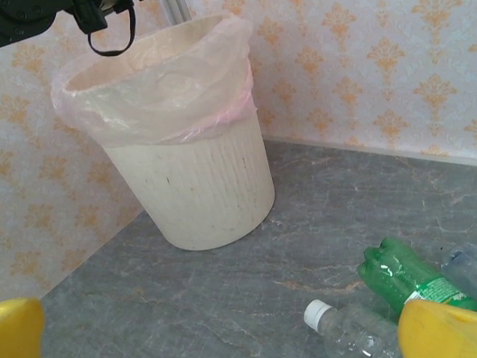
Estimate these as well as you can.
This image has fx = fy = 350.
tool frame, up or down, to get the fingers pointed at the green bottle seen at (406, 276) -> The gripper should go down.
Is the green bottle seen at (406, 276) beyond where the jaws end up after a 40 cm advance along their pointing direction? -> no
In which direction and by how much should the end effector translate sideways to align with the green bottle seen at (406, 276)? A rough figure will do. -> 19 cm right, roughly.
